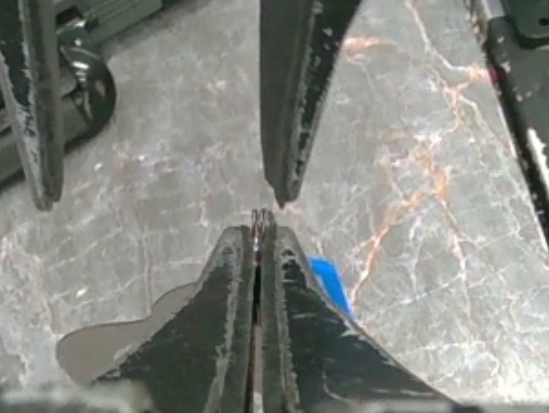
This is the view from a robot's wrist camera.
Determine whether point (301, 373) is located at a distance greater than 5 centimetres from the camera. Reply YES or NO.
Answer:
YES
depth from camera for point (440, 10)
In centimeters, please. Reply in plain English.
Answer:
Roughly 45.1 centimetres from the viewpoint.
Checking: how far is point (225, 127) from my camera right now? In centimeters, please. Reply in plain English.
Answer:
It's roughly 42.9 centimetres from the lens.
